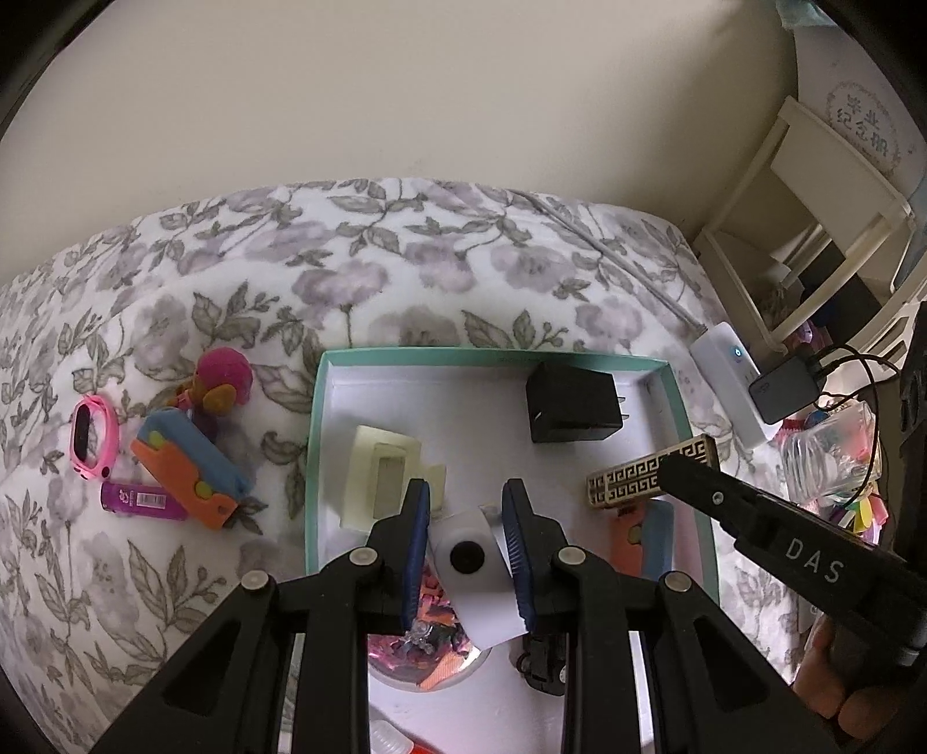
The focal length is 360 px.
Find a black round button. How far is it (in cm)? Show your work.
Pixel: (470, 558)
Edges: (449, 557), (485, 557)
Apparent span = 485 - 449 = 36 px
Real span: about 1.0 cm
Distance from the camera = focal length * real span / apparent span = 360 * 1.0 / 36 = 10.0 cm
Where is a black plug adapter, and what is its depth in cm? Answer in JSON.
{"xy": [570, 402], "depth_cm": 19.7}
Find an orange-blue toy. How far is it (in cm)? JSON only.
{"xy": [646, 539], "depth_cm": 16.1}
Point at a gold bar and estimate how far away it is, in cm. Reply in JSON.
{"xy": [644, 474], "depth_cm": 16.5}
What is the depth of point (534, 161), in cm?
33.2
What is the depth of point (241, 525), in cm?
16.5
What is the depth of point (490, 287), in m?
0.264
